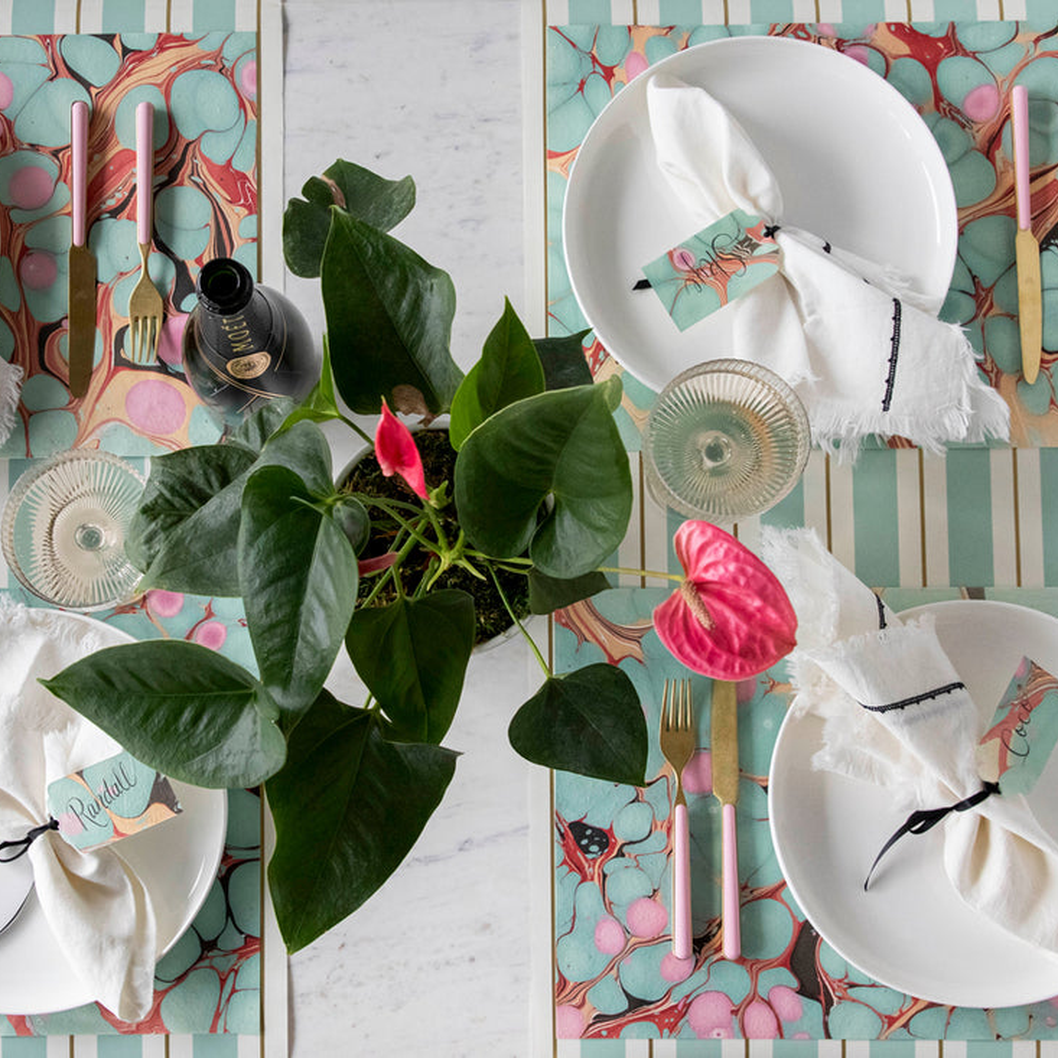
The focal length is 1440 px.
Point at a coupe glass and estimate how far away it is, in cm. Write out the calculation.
Pixel: (72, 530)
Endpoints: (68, 609), (78, 451)
Apparent size = √((78 − 68)² + (609 − 451)²) = 158 px
Physical size ≈ 10.8 cm
Distance from the camera = focal length × physical size ÷ apparent size = 1440 × 10.8 ÷ 158 = 98.4 cm
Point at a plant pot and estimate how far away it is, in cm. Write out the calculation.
Pixel: (456, 578)
Endpoints: (370, 448), (511, 635)
Apparent size = √((511 − 370)² + (635 − 448)²) = 234 px
Physical size ≈ 13.8 cm
Distance from the camera = focal length × physical size ÷ apparent size = 1440 × 13.8 ÷ 234 = 84.9 cm
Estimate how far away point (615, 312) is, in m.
0.98
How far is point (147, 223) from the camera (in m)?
1.01
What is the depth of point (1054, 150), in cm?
101.1
